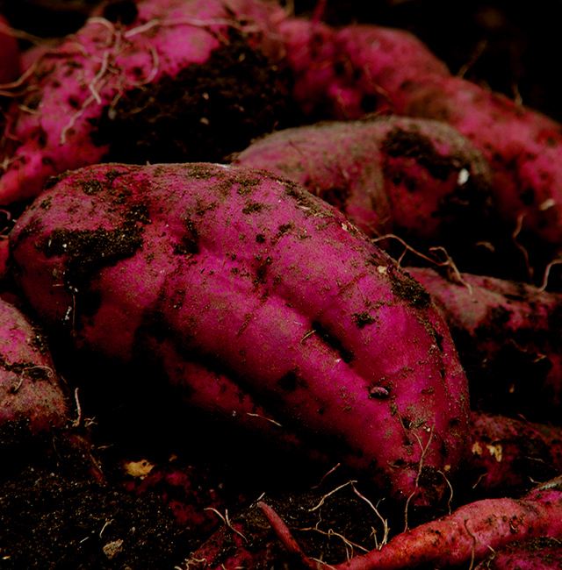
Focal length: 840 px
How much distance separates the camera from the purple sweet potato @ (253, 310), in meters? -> Roughly 0.247 meters from the viewpoint.
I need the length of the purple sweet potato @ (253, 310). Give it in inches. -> I'd guess 5.7 inches.
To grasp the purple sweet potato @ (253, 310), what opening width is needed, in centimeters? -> It's about 7.1 centimeters across.
